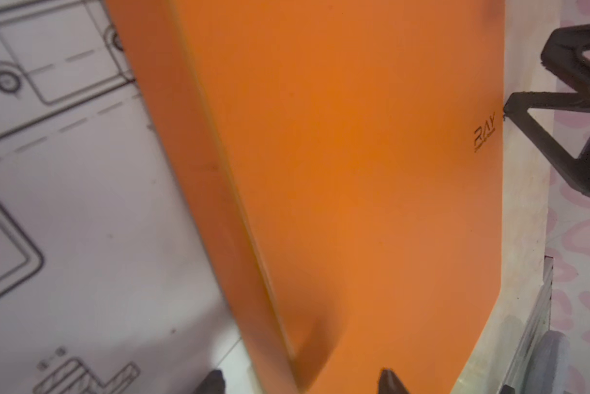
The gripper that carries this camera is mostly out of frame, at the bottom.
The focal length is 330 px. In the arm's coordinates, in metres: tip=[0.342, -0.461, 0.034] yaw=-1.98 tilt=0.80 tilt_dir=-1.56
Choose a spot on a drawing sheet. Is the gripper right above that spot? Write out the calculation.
Drawing sheet: pixel (41, 327)
Going straight down, the gripper lands at: (298, 390)
Offset right in the picture ≈ -0.053 m
Offset up in the picture ≈ 0.032 m
Picture right, in the arm's axes = (cos(yaw), sin(yaw)) = (cos(-1.98), sin(-1.98)) = (-0.398, -0.917)
Picture up, in the arm's axes = (-sin(yaw), cos(yaw)) = (0.917, -0.398)
Move = offset right * picture right + offset up * picture up = -0.053 * (-0.398, -0.917) + 0.032 * (0.917, -0.398) = (0.050, 0.036) m
Goal = tip + move = (0.342, -0.461) + (0.050, 0.036) = (0.392, -0.425) m
Length of the move = sqrt(0.050^2 + 0.036^2) = 0.062 m
Lined up (within 0.02 m)? 0.062 >= 0.02, so no
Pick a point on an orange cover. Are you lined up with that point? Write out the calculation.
Orange cover: pixel (312, 34)
Going straight down, the gripper lands at: (298, 390)
Offset right in the picture ≈ 0.007 m
Offset up in the picture ≈ 0.091 m
Picture right, in the arm's axes = (cos(yaw), sin(yaw)) = (cos(-1.98), sin(-1.98)) = (-0.398, -0.917)
Picture up, in the arm's axes = (-sin(yaw), cos(yaw)) = (0.917, -0.398)
Move = offset right * picture right + offset up * picture up = 0.007 * (-0.398, -0.917) + 0.091 * (0.917, -0.398) = (0.081, -0.043) m
Goal = tip + move = (0.342, -0.461) + (0.081, -0.043) = (0.423, -0.504) m
Length of the move = sqrt(0.081^2 + (-0.043)^2) = 0.092 m
Lined up (within 0.02 m)? 0.092 >= 0.02, so no
